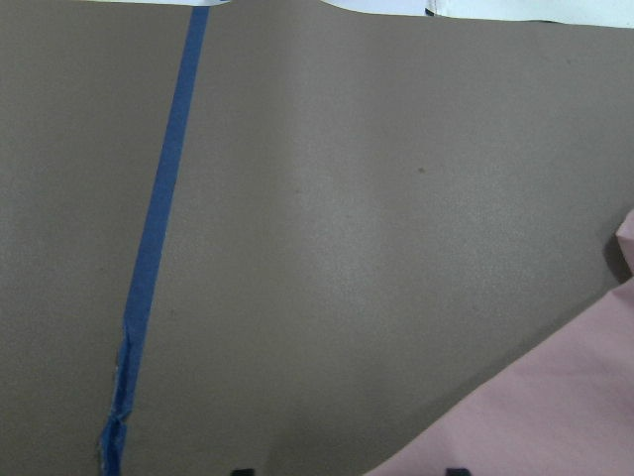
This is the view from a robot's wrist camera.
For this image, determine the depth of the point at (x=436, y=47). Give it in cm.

~26.8 centimetres

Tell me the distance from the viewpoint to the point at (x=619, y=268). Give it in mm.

~204 millimetres

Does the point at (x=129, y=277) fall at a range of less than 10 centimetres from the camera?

no

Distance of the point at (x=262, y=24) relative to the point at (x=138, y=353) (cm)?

~19.5 centimetres

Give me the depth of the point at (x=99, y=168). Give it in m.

~0.216 metres

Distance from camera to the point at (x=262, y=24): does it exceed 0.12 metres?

yes

